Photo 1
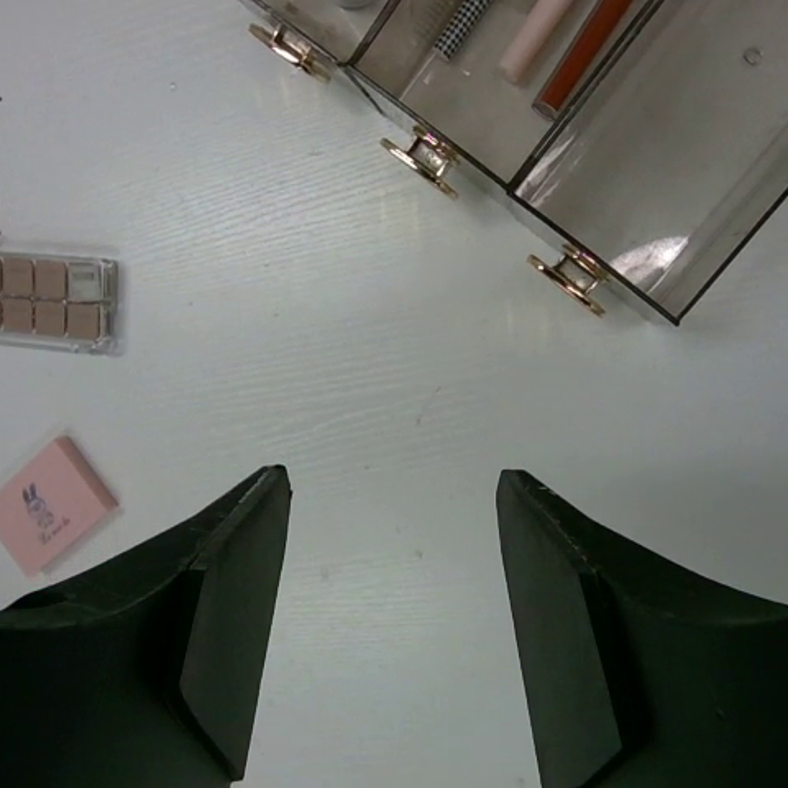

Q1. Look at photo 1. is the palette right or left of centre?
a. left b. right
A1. a

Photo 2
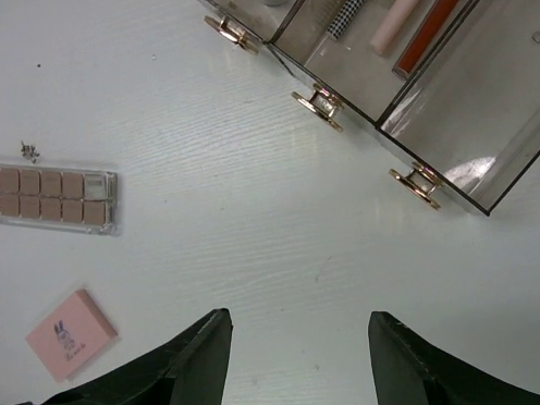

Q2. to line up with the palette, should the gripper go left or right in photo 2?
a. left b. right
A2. a

